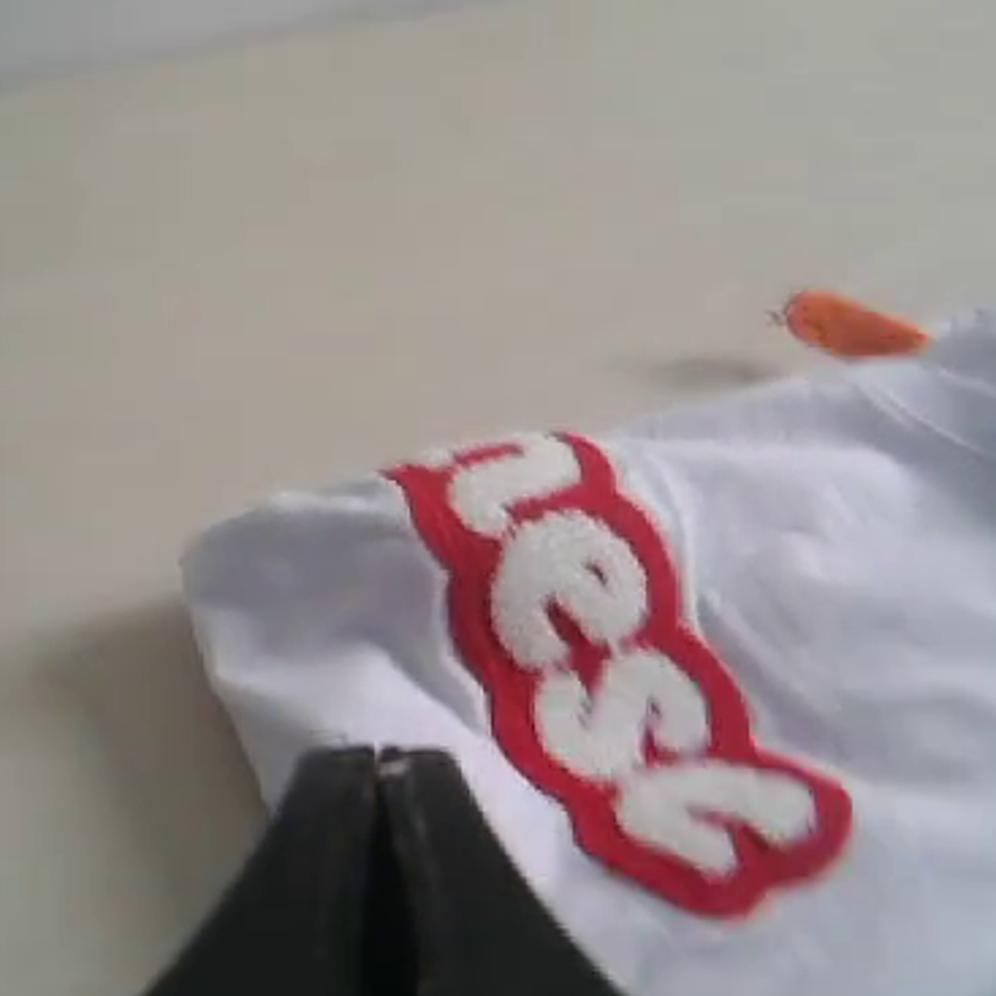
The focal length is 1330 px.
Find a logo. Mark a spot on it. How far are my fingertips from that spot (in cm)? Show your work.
Where the fingertips would meet: pixel (388, 847), depth ~ 12.0 cm
Logo: pixel (620, 712), depth ~ 35.3 cm
Forward = object depth - fingertip depth = 35.3 - 12.0 = 23.3 cm
Right of the fingertips ~ 6.4 cm
Down from the fingertips ~ 2.7 cm
Total distance = sqrt(forward**2 + right**2 + down**2) = sqrt(23.3**2 + 6.4**2 + 2.7**2) = 24.3 cm
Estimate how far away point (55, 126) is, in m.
0.539
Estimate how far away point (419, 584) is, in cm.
34.9
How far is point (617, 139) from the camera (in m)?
0.554
